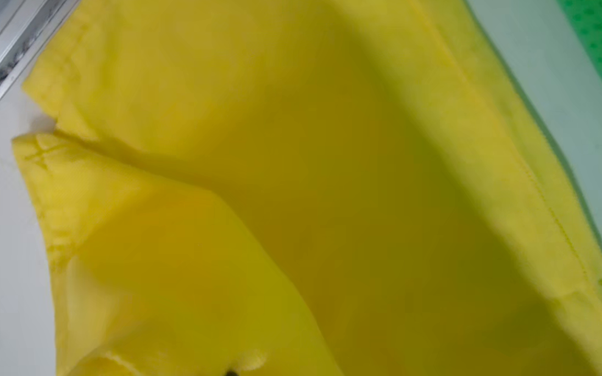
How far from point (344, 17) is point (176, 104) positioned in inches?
3.90

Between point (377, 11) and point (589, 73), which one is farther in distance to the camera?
point (589, 73)

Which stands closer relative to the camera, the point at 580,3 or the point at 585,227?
the point at 580,3

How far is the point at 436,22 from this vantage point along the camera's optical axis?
0.21m

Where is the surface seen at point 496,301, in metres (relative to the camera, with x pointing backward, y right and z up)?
(-0.259, 0.112, -0.064)

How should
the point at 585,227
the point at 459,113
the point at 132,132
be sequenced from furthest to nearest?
the point at 585,227
the point at 459,113
the point at 132,132

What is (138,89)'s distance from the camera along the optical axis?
0.19 m

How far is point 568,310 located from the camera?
26.5cm

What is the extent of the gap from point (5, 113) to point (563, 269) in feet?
1.12

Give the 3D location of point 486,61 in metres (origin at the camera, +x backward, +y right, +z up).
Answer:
(-0.219, 0.091, 0.061)

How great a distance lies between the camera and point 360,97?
0.21m

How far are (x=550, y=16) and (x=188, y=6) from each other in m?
0.18

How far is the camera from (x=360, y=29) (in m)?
0.21

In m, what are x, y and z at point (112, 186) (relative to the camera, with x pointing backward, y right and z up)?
(-0.188, -0.105, 0.000)

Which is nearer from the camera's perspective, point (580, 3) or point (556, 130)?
point (580, 3)

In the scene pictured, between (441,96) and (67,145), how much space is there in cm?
21.1

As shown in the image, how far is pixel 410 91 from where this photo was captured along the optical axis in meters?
0.22

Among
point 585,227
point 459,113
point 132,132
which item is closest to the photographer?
point 132,132

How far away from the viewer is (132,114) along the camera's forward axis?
19.5 cm

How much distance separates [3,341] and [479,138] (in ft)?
1.10

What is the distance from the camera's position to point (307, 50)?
204 millimetres

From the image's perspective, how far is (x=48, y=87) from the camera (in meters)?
0.18
